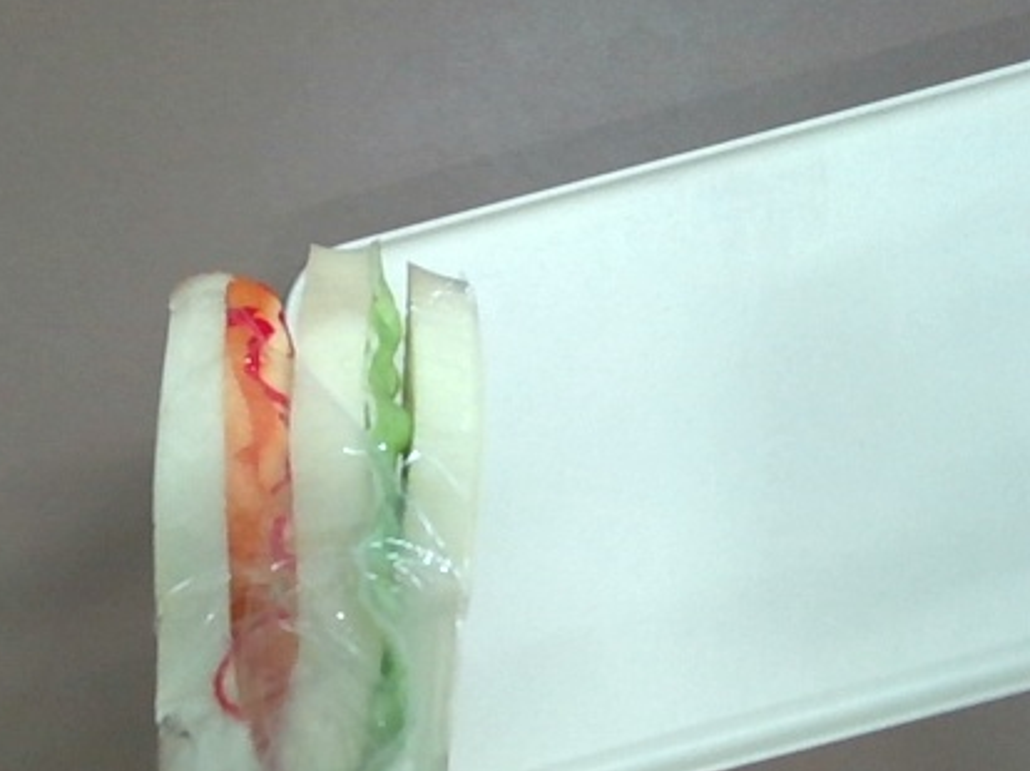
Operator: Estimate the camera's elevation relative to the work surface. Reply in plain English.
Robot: It's 40.6 cm up.
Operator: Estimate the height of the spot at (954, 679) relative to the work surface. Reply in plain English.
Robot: It's 0.0 cm up.
